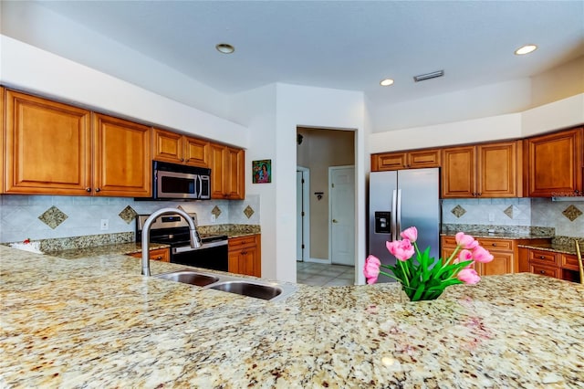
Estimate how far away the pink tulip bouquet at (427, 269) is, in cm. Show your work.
Endpoints: (363, 265), (480, 279)
True span ≈ 35.1 cm
Span in the image = √((480 - 363)² + (279 - 265)²) = 118 px
Focal length ≈ 280 px
Depth = focal length · true span / span in the image = 280 · 35.1 / 118 = 83.3 cm
